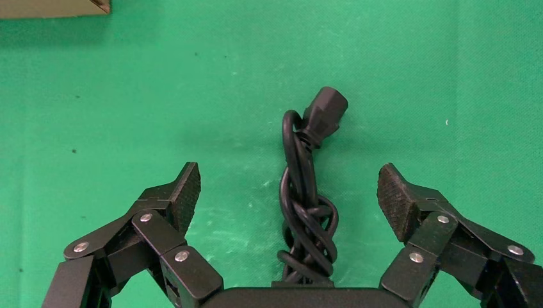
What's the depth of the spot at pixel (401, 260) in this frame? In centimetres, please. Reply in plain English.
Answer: From the lens, the spot at pixel (401, 260) is about 8.3 cm away.
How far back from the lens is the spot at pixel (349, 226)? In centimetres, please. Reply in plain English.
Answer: Relative to the camera, the spot at pixel (349, 226) sits at a depth of 22.0 cm.
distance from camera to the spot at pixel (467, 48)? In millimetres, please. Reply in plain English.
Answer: The spot at pixel (467, 48) has a depth from the camera of 212 mm.
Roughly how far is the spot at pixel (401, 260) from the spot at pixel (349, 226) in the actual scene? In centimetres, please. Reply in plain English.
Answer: Between the spot at pixel (401, 260) and the spot at pixel (349, 226), the distance is 14.1 cm.
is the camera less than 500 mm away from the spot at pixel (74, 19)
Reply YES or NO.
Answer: YES.
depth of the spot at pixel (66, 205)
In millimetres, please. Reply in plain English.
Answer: Along the camera's viewing axis, the spot at pixel (66, 205) is 240 mm out.
